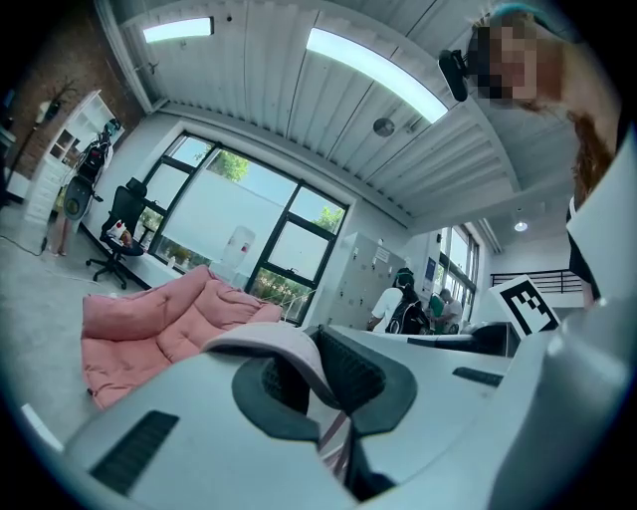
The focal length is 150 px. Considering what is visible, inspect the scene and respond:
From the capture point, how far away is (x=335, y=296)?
1683 mm

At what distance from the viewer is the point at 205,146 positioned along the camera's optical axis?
6.907 feet

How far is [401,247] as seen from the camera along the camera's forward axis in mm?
2668

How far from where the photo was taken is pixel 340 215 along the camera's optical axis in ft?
8.866

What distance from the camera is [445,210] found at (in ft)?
6.540

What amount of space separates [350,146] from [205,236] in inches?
99.68

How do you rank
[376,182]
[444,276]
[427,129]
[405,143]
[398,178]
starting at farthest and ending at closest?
[444,276]
[376,182]
[398,178]
[405,143]
[427,129]

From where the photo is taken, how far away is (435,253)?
3.000 m

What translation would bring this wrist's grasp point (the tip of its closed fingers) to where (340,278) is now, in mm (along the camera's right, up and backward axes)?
(273, -257, -1618)

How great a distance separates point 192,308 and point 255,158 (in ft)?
8.438

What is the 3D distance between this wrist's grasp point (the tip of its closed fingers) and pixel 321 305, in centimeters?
188.4

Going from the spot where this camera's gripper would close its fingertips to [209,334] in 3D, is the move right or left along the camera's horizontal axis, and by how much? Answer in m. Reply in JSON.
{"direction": "left", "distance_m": 0.556}

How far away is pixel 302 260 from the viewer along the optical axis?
7.863 ft

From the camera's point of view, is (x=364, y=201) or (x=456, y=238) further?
(x=456, y=238)

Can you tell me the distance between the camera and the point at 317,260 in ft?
8.092

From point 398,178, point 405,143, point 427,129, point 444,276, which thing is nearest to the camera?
point 427,129

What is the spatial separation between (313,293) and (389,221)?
190.0 cm

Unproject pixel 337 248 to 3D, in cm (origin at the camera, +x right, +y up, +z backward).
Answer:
(32.3, 4.9, -228.4)

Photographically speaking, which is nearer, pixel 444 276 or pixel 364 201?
pixel 364 201

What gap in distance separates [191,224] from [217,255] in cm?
67.5

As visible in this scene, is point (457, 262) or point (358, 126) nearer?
point (358, 126)

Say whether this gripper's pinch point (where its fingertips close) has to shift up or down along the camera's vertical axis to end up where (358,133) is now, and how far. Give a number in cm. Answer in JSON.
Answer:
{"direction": "up", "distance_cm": 157.1}

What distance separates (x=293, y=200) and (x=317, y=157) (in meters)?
0.800

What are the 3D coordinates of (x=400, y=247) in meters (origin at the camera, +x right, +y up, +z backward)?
(1.593, 0.079, -2.660)

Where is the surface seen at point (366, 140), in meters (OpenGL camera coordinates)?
(0.657, 1.454, -1.674)

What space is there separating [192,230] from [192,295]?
1.844 meters

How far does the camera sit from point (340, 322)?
1666 mm
